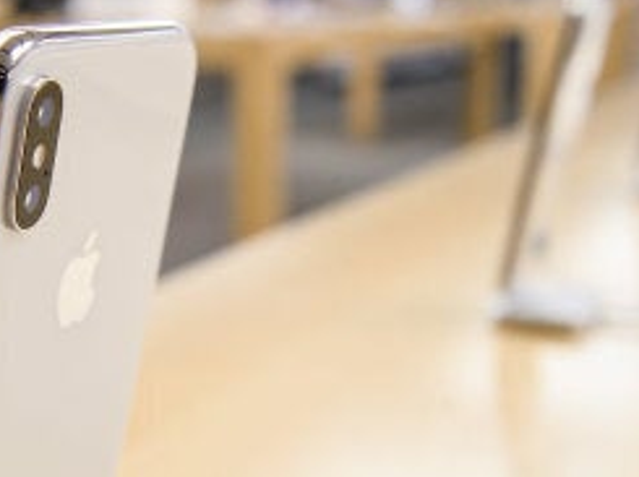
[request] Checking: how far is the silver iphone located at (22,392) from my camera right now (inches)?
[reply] 15.6 inches
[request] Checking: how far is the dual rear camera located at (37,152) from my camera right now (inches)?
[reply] 14.8 inches
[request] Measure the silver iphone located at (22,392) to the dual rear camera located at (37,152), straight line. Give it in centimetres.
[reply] 4.6 centimetres
